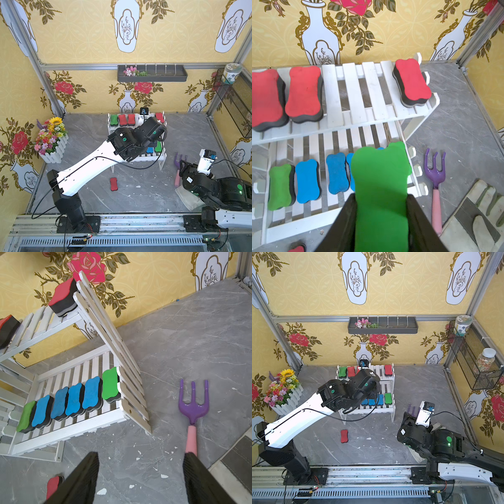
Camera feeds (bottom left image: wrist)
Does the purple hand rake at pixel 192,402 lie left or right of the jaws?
right
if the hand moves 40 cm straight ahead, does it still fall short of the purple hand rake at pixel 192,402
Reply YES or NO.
NO
